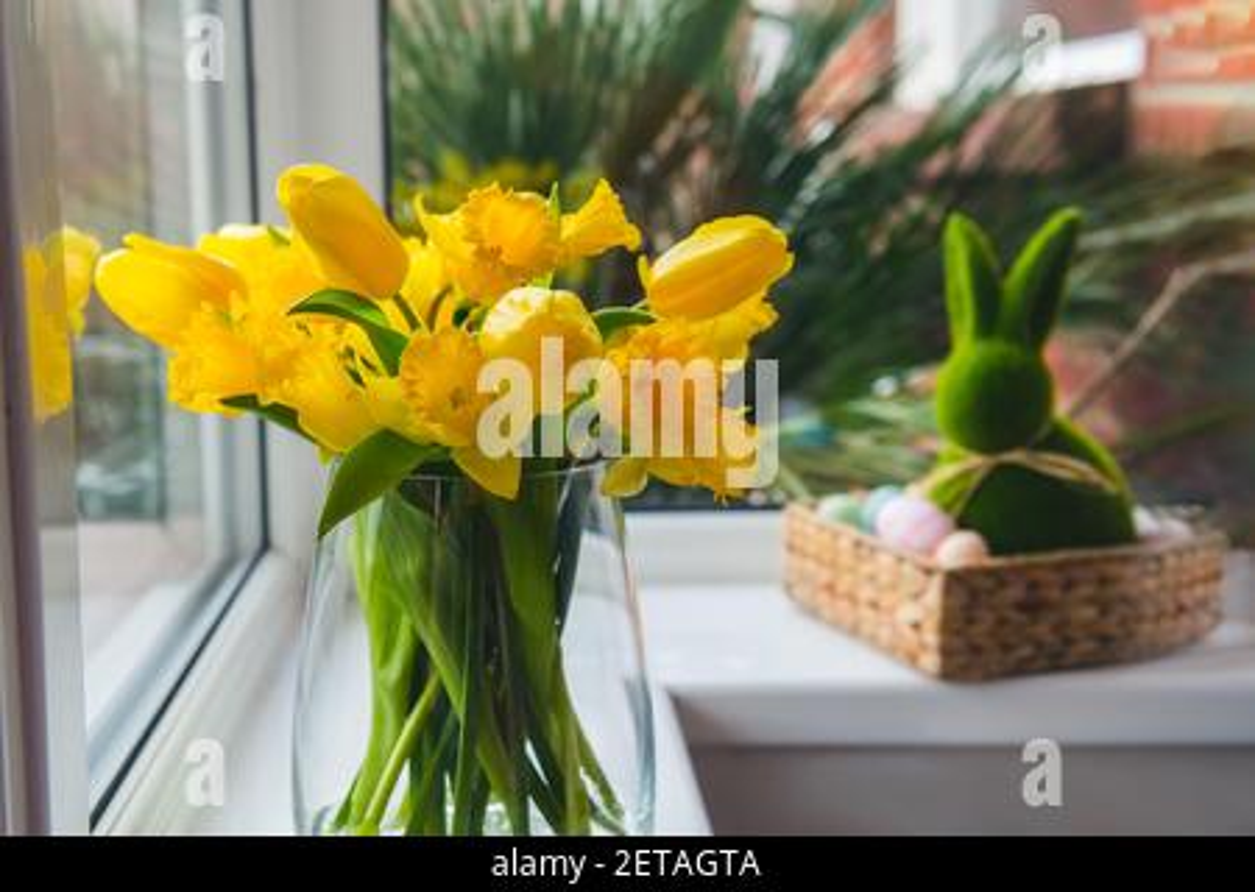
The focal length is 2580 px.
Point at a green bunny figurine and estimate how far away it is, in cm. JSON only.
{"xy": [1016, 405], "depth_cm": 184.2}
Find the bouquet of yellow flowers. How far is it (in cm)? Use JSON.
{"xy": [475, 427], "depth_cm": 132.9}
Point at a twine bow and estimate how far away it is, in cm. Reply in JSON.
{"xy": [1019, 461], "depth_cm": 185.7}
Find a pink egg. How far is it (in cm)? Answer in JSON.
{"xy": [913, 525], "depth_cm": 184.2}
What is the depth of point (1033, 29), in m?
2.045
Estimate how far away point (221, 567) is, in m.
1.931
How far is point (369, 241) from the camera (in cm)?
134.0
